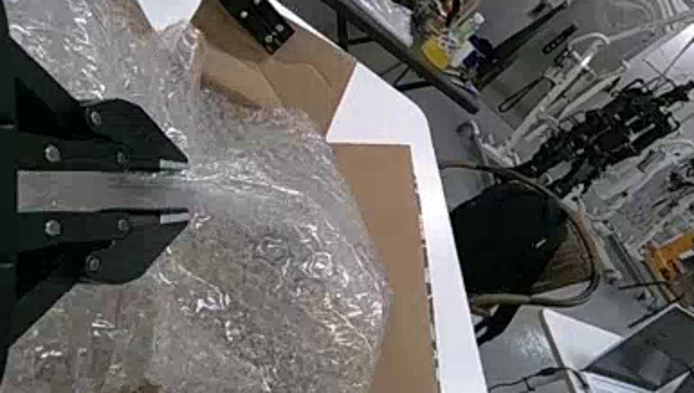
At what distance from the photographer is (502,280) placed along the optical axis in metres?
1.240

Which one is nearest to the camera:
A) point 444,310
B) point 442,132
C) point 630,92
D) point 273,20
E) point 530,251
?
point 273,20

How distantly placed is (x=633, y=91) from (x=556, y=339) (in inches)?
88.78

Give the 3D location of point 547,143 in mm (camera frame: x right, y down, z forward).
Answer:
(1453, -388, 2838)

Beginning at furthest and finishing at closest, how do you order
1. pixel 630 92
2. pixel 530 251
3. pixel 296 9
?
1. pixel 630 92
2. pixel 296 9
3. pixel 530 251

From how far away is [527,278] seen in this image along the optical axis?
1230 mm

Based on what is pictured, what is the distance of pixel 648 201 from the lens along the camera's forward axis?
4.096 metres

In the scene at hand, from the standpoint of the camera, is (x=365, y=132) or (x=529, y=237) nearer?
(x=365, y=132)

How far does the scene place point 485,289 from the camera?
126.6 centimetres

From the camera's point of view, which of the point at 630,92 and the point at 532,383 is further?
the point at 630,92

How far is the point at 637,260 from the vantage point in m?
4.681

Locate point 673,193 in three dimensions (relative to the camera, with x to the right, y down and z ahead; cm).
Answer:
(269.8, -2.3, 322.9)

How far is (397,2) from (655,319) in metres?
1.203

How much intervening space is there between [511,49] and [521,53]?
0.761 ft

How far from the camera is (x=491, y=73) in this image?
4589 mm

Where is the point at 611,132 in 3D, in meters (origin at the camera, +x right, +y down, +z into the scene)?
(1.780, -0.431, 2.615)

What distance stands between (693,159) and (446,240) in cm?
372.3

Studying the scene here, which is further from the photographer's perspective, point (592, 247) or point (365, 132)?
point (592, 247)

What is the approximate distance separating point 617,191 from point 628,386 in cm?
411.9

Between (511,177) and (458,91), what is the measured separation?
1.225 ft

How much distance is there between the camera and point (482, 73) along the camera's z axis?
4666mm

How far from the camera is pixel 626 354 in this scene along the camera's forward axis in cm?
84.4

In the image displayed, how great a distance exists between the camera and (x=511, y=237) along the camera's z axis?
1.196 m
